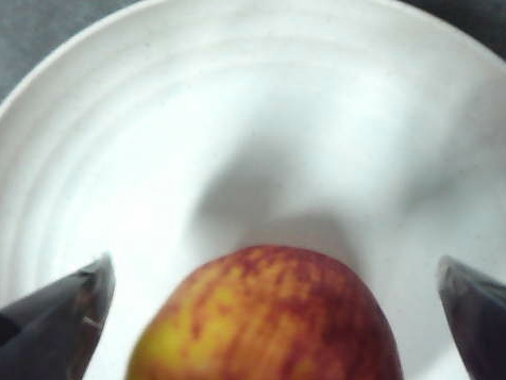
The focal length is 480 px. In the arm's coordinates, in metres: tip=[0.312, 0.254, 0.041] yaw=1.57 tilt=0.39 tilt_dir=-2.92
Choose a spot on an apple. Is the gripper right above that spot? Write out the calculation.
Apple: pixel (268, 344)
Where the gripper would land: (277, 270)
Gap right in the image ≈ 0.001 m
Gap up in the image ≈ -0.009 m
Image right, in the arm's axes = (cos(yaw), sin(yaw)) = (cos(1.57), sin(1.57)) = (0.001, 1.000)
Image up, in the arm's axes = (-sin(yaw), cos(yaw)) = (-1.000, 0.001)
Move = gap right × image right + gap up × image up = 0.001 × (0.001, 1.000) + (-0.009) × (-1.000, 0.001) = (0.009, 0.001) m
Target = tip + move = (0.312, 0.254) + (0.009, 0.001) = (0.321, 0.255) m
Distance to move = √(0.009² + 0.001²) = 0.009 m
Lined up (within 0.02 m)? 0.009 < 0.02, so yes
